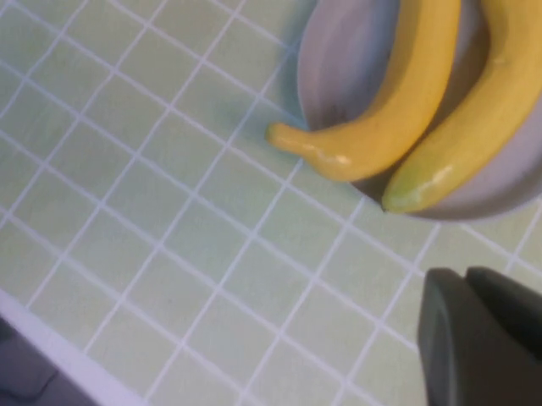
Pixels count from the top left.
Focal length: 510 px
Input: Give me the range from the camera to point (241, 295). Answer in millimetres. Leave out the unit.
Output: 335
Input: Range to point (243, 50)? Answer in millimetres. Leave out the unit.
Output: 374
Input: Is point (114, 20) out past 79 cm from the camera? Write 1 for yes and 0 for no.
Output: 0
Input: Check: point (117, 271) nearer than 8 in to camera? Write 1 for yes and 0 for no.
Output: 0
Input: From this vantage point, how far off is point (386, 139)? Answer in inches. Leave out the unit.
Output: 12.3
